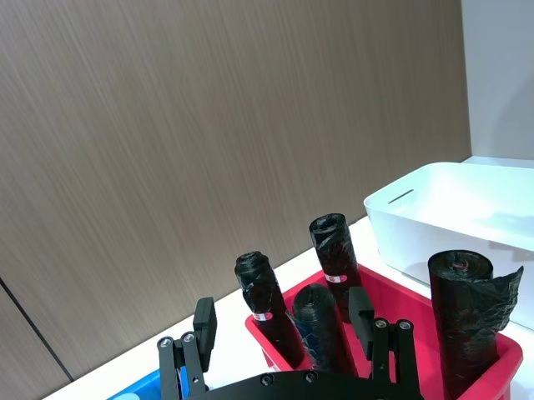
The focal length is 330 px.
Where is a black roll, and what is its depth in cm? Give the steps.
Location: (262, 295)
Edges: (254, 316), (285, 304)
Apparent span = sqrt((285 - 254)^2 + (316 - 304)^2) = 33 px
Real span ≈ 3.9 cm
Depth = focal length * real span / apparent span = 330 * 3.9 / 33 = 39.0 cm
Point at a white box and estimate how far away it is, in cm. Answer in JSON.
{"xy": [445, 206], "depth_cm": 60.3}
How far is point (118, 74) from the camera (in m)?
0.465
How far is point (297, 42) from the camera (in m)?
0.581
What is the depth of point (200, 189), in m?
0.549
